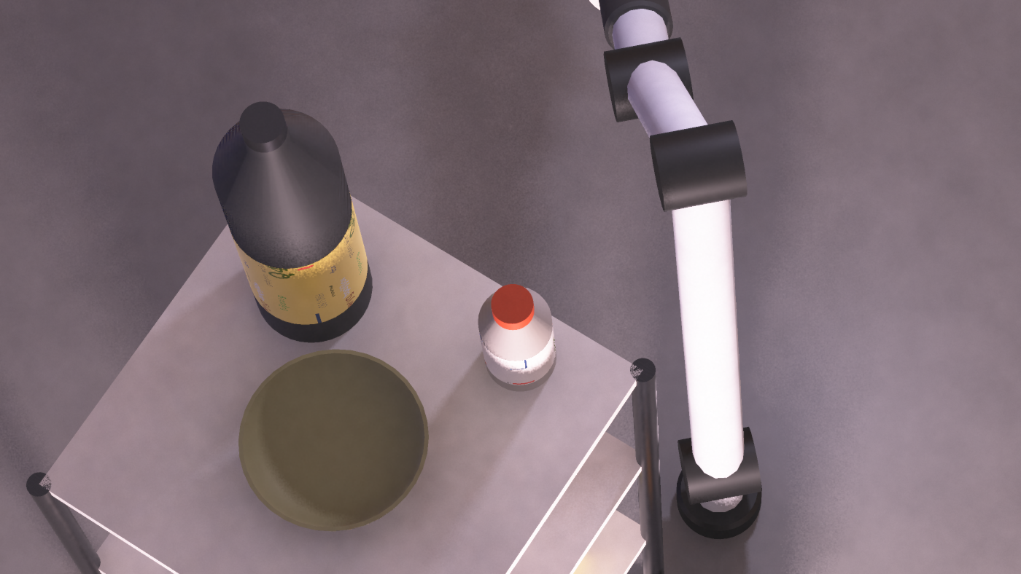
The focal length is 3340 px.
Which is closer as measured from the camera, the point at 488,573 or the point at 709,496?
the point at 488,573

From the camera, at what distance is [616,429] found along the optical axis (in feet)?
10.230

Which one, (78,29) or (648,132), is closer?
(648,132)

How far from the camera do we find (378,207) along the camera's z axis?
3.209 metres

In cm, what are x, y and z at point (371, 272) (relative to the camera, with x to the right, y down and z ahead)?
(-10.4, -1.1, 249.2)

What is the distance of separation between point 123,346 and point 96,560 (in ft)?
1.863

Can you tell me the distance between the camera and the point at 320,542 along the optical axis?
242.1cm

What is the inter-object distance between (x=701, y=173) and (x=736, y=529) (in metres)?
0.599

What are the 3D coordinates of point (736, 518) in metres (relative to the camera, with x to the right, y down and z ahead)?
(0.206, 0.211, 3.046)

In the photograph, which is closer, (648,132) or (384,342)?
(384,342)

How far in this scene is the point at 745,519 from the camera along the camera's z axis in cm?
304.7

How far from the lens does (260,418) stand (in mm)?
2429

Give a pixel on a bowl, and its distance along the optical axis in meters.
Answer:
[333,440], 2.443 meters

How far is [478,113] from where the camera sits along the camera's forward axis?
323.8 centimetres

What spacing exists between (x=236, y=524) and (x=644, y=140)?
35.84 inches

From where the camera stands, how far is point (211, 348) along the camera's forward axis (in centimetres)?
247.8

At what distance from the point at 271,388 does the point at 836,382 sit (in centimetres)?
84.3

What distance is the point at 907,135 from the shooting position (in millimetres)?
3206
